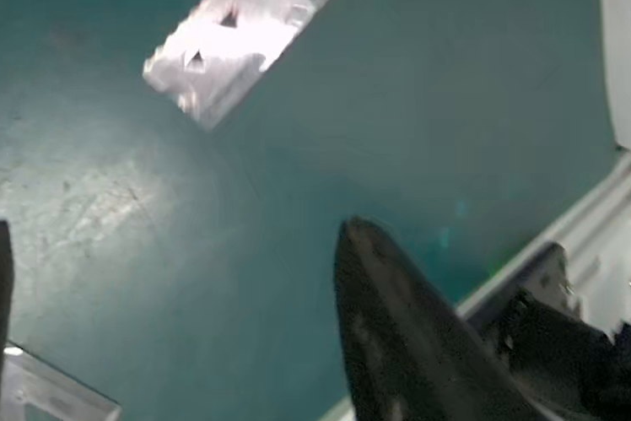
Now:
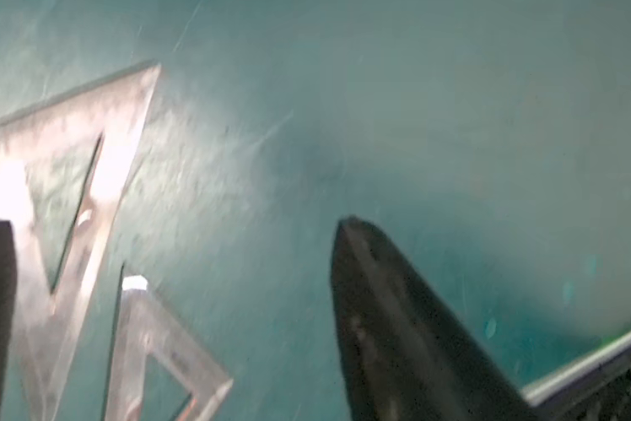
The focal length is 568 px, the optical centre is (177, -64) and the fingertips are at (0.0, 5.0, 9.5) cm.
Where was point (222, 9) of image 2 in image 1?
[38, 82]
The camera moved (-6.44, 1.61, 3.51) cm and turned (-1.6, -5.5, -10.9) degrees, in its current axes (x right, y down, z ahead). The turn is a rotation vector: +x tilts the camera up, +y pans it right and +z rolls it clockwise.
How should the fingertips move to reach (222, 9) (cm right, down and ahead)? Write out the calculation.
Same point in image 1: (38, 82)
Lens distortion: small
With the camera's turn undone = (38, 82) rotated by (1.6, 5.5, 10.9) degrees = (72, 40)
Disparity in x = 72 − 222 = -150 px
Pixels from centre = 72 − 177 = -105 px
Depth = (focal length × move right − pixels from centre × move ahead) / disparity = (568 × (-6.44) − (-105) × 3.51) / (-150) = (-3657.92 − (-368.55)) / (-150) = -3289.37 / (-150) = 21.9 cm
Right of the camera ≈ 1.7 cm
Down from the camera ≈ 2.6 cm
From the fingertips = (right, down, depth) − fingertips = (1.7, 2.6, 21.9) − (0.0, 5.0, 9.5) = (1.7, -2.4, 12.4) cm
Between the fingers? no
